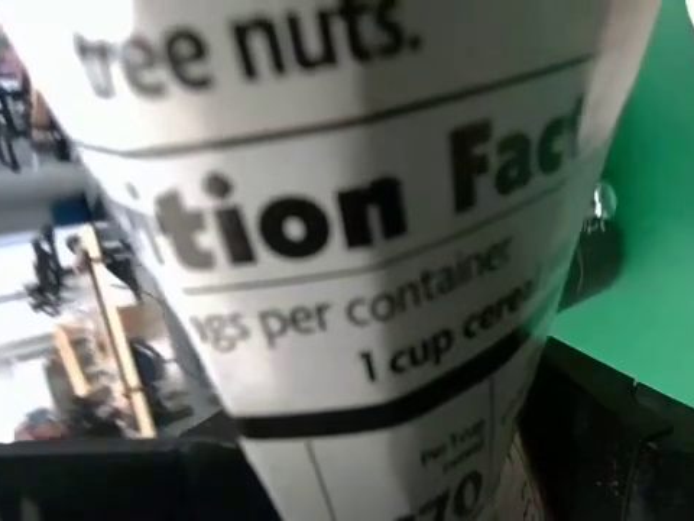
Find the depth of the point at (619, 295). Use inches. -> 14.1 in.
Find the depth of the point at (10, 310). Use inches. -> 103.5 in.
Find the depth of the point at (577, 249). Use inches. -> 12.1 in.
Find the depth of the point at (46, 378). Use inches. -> 103.5 in.
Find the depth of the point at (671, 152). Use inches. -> 11.9 in.
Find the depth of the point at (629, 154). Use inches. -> 12.9 in.
